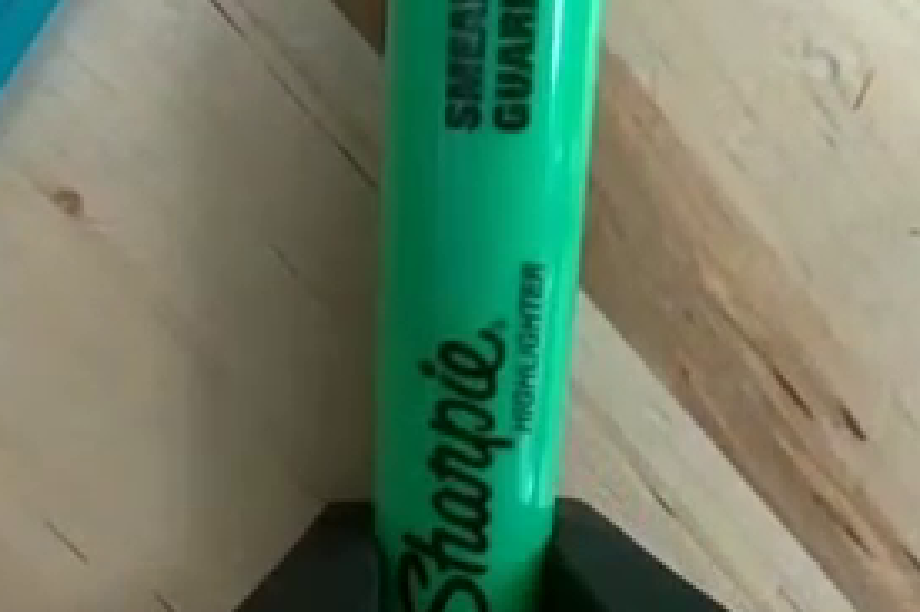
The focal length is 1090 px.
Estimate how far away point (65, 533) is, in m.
0.10
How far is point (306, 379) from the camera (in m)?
0.10
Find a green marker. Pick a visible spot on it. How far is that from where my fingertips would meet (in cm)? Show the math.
Where the fingertips would meet: at (462, 548), depth: about 10.9 cm
Green marker: at (490, 262), depth: about 8.5 cm
Ahead = object depth - fingertip depth = 8.5 - 10.9 = -2.4 cm
Right of the fingertips: about 0.0 cm
Down from the fingertips: about -2.6 cm
Straight-line distance = sqrt(ahead^2 + right^2 + down^2) = sqrt((-2.4)^2 + 0.0^2 + (-2.6)^2) = 3.5 cm
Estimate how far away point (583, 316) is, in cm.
9.9
